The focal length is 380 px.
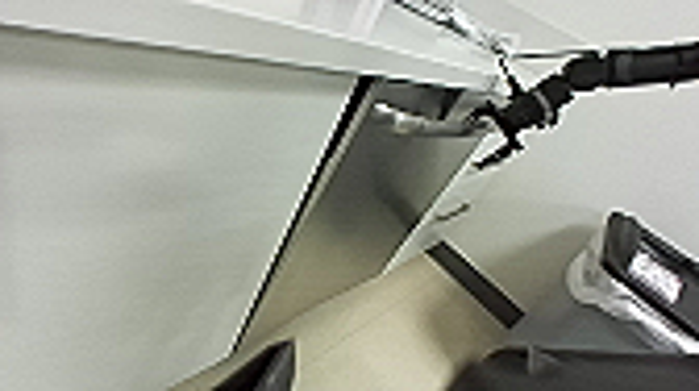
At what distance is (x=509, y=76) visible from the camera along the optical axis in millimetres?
763

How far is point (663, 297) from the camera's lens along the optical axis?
0.797m

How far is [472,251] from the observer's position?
1.673 meters

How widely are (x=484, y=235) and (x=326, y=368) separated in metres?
0.899

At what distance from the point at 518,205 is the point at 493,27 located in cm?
71.9

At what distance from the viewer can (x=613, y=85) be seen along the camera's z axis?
69.3 cm

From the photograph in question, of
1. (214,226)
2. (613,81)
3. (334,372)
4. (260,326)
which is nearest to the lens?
(214,226)

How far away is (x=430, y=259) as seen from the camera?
5.855 feet

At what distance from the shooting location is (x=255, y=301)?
0.814 m

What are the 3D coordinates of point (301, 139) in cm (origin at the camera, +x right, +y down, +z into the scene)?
(-6.6, -7.8, 52.1)

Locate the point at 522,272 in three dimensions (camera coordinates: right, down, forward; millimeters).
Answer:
(713, 317, 1553)

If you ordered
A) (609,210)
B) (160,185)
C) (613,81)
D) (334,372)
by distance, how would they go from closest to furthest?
(160,185) → (613,81) → (334,372) → (609,210)

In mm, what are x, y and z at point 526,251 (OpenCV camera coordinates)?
(719, 228, 1531)

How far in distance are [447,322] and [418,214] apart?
57.0 centimetres

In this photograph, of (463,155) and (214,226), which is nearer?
(214,226)

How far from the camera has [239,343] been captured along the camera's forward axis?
0.889m

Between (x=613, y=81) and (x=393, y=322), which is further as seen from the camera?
(x=393, y=322)

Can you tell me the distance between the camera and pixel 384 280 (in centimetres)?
152.6

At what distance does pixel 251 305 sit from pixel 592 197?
123.8 centimetres

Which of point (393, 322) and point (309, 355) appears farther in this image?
point (393, 322)

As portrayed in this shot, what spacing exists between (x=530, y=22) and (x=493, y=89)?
2.651 feet

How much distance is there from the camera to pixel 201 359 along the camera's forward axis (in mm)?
817

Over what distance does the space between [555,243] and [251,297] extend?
1.207 m
